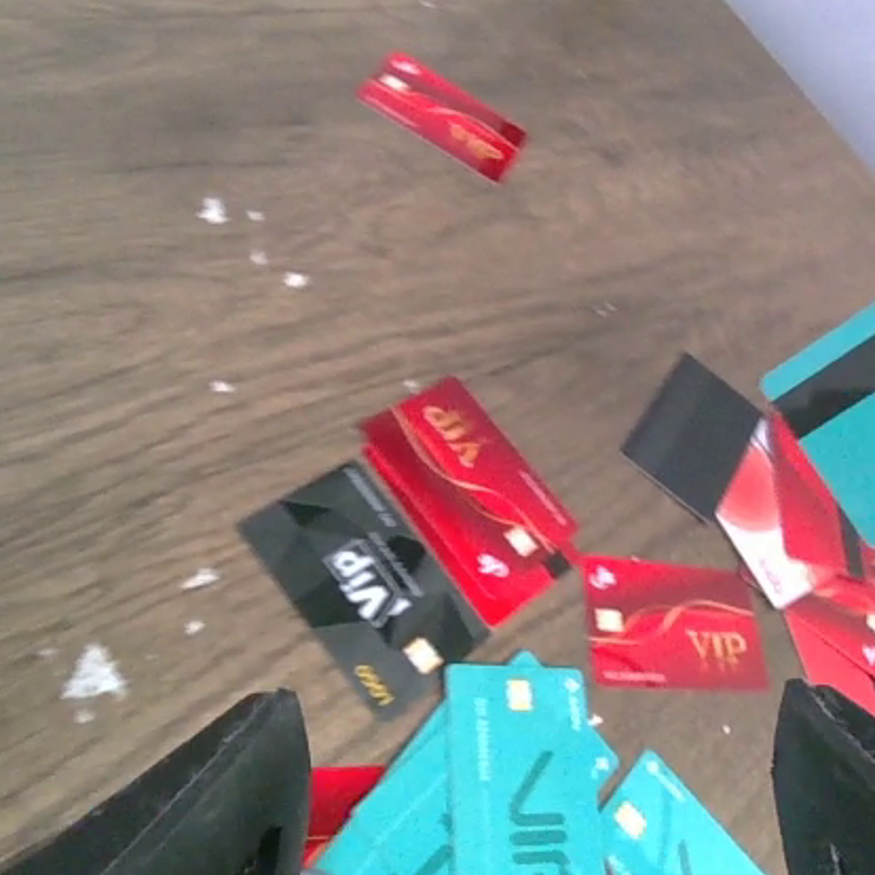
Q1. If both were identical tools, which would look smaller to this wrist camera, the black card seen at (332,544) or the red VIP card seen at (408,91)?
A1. the red VIP card

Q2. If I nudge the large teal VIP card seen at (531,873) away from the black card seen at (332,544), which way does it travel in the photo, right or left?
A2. right

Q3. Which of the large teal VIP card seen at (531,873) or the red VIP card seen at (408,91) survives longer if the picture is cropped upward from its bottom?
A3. the red VIP card

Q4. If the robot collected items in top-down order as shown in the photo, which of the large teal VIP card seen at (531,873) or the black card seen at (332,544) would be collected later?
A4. the large teal VIP card

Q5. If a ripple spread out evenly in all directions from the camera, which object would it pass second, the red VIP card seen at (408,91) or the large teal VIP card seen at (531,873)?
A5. the red VIP card

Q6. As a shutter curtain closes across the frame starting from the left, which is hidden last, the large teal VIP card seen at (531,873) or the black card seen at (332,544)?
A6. the large teal VIP card

